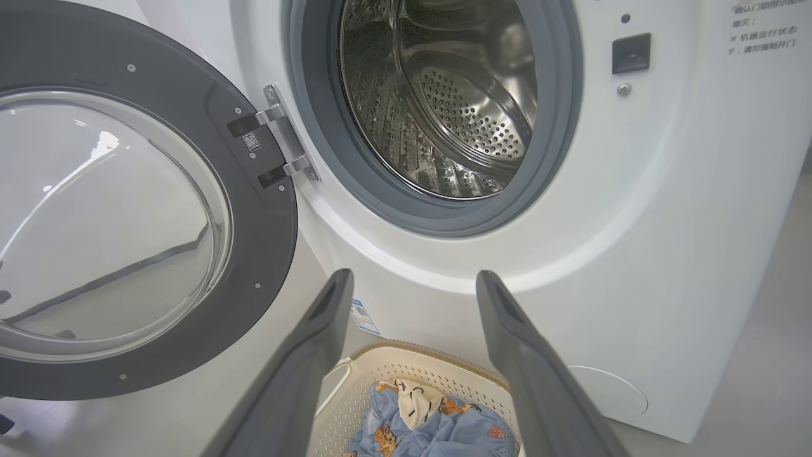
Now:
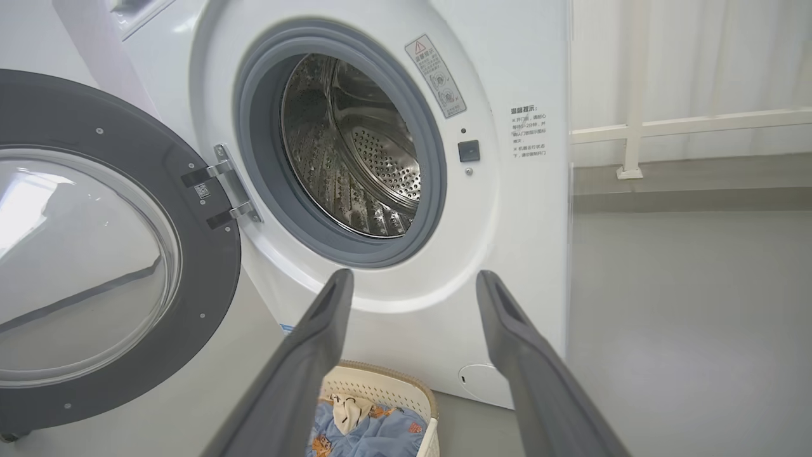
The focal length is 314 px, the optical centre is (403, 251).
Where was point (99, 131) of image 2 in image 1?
[131, 68]
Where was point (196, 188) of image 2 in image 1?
[245, 138]
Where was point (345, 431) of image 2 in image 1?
[412, 427]
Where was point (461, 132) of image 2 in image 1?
[621, 21]
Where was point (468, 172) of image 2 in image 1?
[623, 91]
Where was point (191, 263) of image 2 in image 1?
[243, 227]
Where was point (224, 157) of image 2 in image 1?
[275, 101]
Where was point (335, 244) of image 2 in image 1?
[404, 208]
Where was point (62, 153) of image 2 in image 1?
[92, 96]
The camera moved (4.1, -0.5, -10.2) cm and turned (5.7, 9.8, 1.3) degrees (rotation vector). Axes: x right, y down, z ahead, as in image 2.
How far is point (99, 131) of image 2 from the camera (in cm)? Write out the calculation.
Same point in image 1: (131, 68)
Lens distortion: too large to triangulate
Depth by eye ~ 39.4 cm
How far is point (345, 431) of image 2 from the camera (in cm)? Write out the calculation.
Same point in image 1: (412, 427)
Lens distortion: small
With the camera's turn undone = (412, 427) rotated by (-5.7, -9.8, -1.3) degrees = (361, 473)
Parallax in y = 473 - 431 = 42 px
Pixels from centre = 473 - 251 = 222 px
Depth = (focal length * move down - pixels from centre * move ahead) / parallax = (314 * (-0.5) - 222 * (-10.2)) / 42 = (-157 - (-2264.4)) / 42 = 2107.4 / 42 = 50.2 cm
